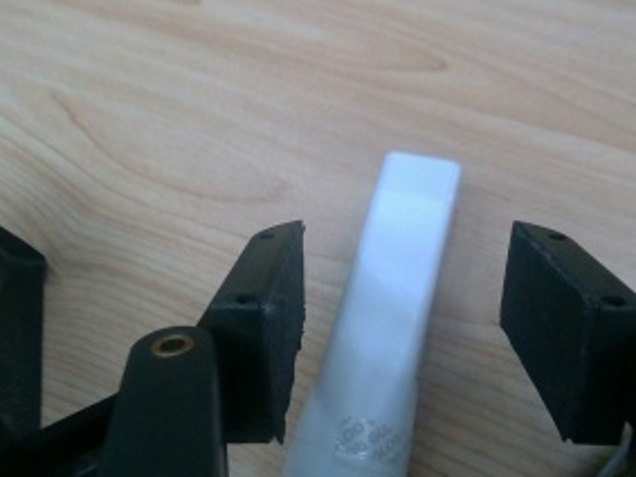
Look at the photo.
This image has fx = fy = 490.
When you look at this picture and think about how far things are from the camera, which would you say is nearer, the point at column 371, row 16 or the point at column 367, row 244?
point at column 367, row 244
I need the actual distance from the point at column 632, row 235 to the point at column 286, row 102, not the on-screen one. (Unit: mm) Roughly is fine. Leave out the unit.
109
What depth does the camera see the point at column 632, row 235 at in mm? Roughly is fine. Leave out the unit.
121
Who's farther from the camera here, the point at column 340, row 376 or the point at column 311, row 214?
point at column 311, row 214
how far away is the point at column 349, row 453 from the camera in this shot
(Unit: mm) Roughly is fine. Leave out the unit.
92
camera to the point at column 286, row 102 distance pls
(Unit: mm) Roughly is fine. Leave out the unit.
160
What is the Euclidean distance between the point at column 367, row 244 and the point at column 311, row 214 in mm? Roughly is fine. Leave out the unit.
34
